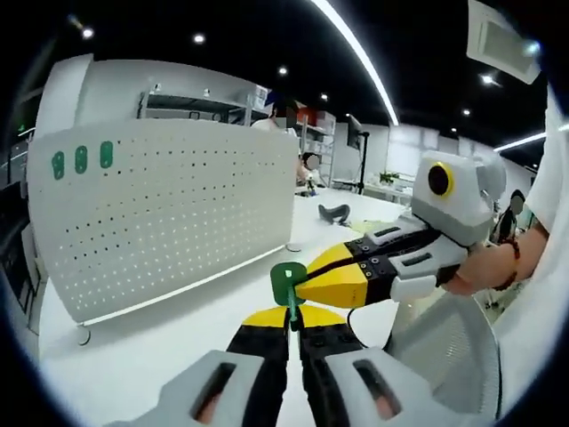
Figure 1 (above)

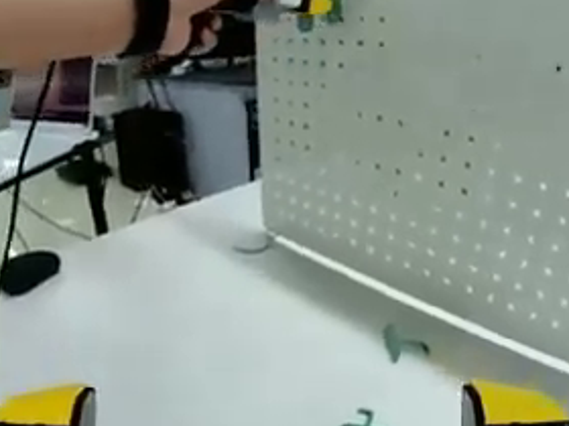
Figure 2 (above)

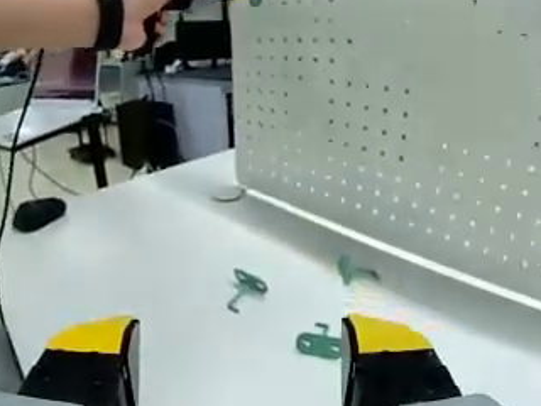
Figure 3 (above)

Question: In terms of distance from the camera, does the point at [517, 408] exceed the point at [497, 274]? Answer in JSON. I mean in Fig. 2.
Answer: {"answer": false}

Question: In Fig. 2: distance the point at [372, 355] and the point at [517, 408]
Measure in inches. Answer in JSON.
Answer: {"answer_in": 12.8}

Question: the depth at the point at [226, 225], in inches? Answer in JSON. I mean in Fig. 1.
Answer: {"answer_in": 17.1}

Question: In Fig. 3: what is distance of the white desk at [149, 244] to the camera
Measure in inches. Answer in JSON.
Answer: {"answer_in": 18.3}

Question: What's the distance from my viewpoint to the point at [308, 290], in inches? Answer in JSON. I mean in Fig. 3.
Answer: {"answer_in": 15.3}

